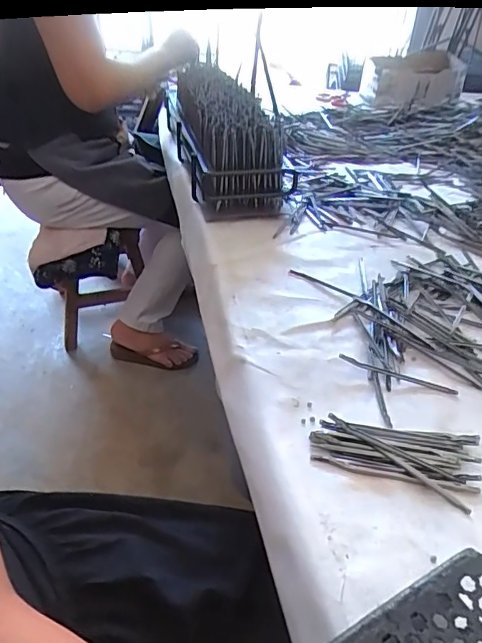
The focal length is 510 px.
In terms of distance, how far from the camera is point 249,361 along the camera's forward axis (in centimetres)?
54.4

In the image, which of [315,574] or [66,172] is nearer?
[315,574]

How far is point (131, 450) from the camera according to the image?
1101 millimetres

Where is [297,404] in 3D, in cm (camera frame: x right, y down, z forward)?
(5.6, 8.1, 50.0)

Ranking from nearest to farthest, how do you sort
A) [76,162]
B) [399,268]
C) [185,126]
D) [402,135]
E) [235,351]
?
[235,351]
[399,268]
[185,126]
[76,162]
[402,135]

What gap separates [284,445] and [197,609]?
0.149 m

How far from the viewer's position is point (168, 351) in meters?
1.261

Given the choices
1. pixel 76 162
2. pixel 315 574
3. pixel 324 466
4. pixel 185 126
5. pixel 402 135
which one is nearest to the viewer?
pixel 315 574

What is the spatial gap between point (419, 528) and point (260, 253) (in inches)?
17.11

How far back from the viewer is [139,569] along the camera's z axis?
1.387 ft

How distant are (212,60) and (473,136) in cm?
78.6

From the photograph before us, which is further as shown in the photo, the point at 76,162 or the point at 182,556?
the point at 76,162

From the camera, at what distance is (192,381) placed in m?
1.226

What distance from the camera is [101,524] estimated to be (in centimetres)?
45.5

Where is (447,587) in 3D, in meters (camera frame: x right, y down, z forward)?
(0.101, 0.130, 0.249)

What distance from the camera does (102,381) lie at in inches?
48.27

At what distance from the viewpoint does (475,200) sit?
0.870m

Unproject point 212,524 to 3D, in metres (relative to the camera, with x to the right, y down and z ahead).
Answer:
(-0.028, 0.201, 0.506)

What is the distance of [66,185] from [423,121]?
80.7cm

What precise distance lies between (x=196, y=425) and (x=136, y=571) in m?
0.713

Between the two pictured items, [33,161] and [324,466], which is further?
[33,161]

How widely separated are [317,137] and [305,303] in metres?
0.639

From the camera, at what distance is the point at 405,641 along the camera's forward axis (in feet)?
0.750
